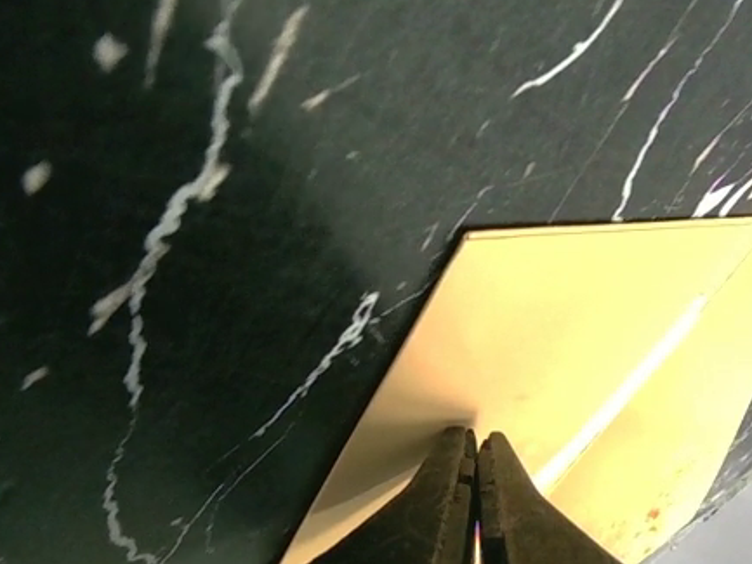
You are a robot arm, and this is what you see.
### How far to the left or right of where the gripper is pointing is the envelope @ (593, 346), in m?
0.025 meters right

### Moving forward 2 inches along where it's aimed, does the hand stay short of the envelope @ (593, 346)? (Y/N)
N

